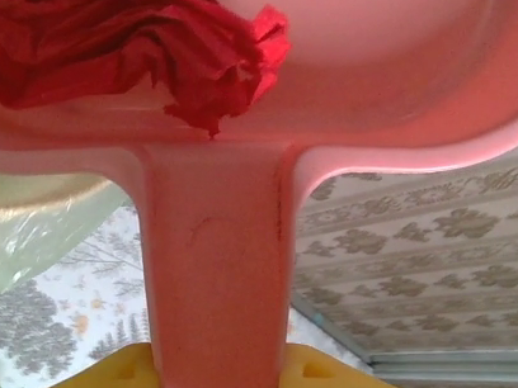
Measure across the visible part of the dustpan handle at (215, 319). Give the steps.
Physical size ≈ 2.1 cm
Opposite edges: (151, 319), (286, 319)
Apparent size = 286 − 151 = 135 px
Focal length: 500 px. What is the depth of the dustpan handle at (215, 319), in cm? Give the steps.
Distance = focal length × physical size / apparent size = 500 × 2.1 / 135 = 7.8 cm
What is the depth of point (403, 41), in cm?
10.6
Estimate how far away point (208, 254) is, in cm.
7.7
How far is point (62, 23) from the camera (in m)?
0.094
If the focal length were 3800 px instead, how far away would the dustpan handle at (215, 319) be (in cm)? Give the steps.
Distance = focal length × physical size / apparent size = 3800 × 2.1 / 135 = 59.1 cm
